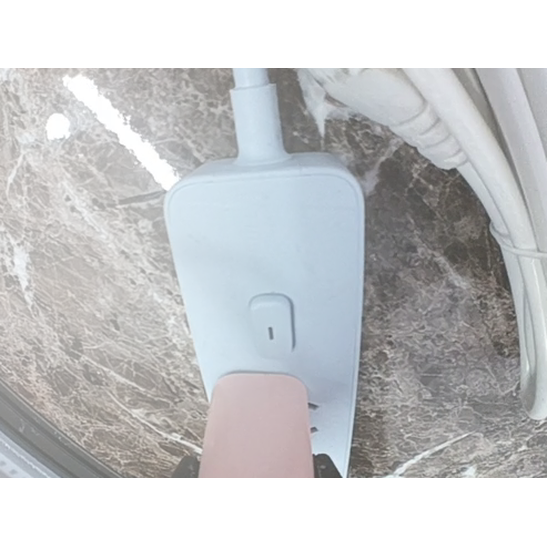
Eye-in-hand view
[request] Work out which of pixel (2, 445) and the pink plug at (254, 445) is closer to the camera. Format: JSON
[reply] {"answer": "pink plug at (254, 445)"}
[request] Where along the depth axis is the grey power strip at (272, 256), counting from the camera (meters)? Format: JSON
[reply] {"answer_m": 0.084}
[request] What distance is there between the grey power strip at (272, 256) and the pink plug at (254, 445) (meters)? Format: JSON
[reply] {"answer_m": 0.043}
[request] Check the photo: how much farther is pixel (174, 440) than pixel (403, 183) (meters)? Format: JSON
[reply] {"answer_m": 0.066}
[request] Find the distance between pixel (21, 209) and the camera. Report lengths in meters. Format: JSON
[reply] {"answer_m": 0.114}
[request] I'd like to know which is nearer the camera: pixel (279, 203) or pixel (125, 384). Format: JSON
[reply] {"answer": "pixel (279, 203)"}
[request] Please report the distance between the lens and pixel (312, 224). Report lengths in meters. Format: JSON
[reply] {"answer_m": 0.080}
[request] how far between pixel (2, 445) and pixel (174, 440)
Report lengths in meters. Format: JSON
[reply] {"answer_m": 0.146}
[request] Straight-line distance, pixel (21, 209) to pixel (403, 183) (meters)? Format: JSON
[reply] {"answer_m": 0.126}
